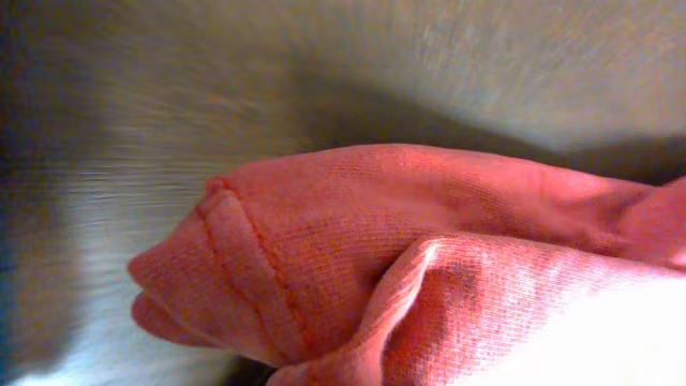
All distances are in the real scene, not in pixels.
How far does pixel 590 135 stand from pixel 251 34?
0.504 feet

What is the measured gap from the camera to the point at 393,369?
0.063m

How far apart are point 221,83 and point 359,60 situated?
0.151 ft

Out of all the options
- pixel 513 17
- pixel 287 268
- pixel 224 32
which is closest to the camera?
pixel 287 268

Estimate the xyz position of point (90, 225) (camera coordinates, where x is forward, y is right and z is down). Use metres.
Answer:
(0.106, -0.078, 0.010)

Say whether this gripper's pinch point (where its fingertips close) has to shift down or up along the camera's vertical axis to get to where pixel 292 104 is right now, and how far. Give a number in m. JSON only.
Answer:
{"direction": "up", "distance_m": 0.063}

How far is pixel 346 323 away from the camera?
0.082 metres

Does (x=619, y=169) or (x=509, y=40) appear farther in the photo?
(x=619, y=169)

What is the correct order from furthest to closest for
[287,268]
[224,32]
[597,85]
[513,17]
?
[597,85] → [513,17] → [224,32] → [287,268]

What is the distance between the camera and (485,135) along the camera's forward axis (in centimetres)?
14.2

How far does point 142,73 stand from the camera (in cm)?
10.0

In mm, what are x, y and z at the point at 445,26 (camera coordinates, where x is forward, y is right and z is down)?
(124, 37, -60)

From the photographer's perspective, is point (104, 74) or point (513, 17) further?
point (513, 17)

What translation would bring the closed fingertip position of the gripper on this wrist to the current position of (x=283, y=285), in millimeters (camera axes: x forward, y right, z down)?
(-13, -13, -12)

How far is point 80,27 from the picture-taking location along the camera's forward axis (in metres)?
0.093

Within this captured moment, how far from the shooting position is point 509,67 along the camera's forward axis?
5.39 inches

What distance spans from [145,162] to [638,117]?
0.700ft

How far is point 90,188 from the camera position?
10.4cm

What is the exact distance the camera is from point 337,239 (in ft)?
0.287

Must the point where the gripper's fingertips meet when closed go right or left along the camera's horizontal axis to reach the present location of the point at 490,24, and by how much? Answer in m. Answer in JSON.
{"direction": "right", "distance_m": 0.056}

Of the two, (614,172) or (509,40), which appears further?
(614,172)

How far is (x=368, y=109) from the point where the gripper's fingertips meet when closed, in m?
0.070

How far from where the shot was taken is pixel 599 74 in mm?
152

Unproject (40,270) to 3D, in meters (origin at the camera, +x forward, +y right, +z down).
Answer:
(0.105, -0.093, 0.023)

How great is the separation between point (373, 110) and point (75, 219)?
101 millimetres

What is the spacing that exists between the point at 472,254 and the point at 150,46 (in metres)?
0.107

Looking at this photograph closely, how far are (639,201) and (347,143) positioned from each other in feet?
0.423
